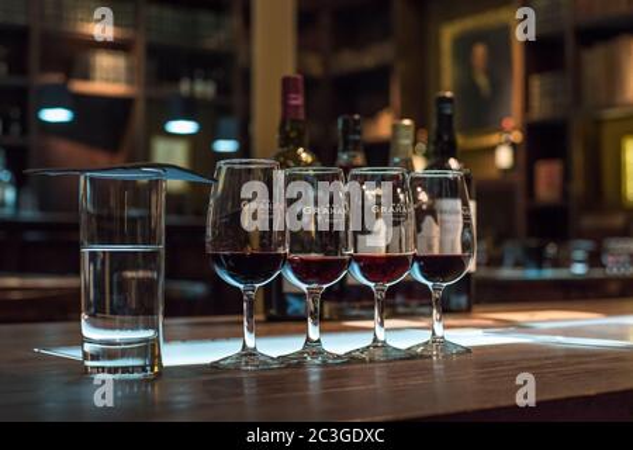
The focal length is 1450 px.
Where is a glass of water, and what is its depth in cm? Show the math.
Position in the image: (123, 272)
Edge pixels: (123, 175), (123, 376)
Span in the image = 376 - 175 = 201 px
Actual span ~ 16.0 cm
Depth = focal length * actual span / span in the image = 1450 * 16.0 / 201 = 115.4 cm
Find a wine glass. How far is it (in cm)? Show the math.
Position in the image: (248, 241)
Edge pixels: (248, 159), (248, 367)
Span in the image = 367 - 159 = 208 px
Actual span ~ 17.3 cm
Depth = focal length * actual span / span in the image = 1450 * 17.3 / 208 = 120.6 cm
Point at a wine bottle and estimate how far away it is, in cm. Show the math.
Position in the image: (287, 159)
Edge pixels: (284, 319), (296, 75)
Span in the image = sqrt((296 - 284)**2 + (319 - 75)**2) = 244 px
Actual span ~ 26.3 cm
Depth = focal length * actual span / span in the image = 1450 * 26.3 / 244 = 156.3 cm
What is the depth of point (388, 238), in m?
1.249
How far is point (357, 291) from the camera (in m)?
1.591
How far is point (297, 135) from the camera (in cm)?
153.2
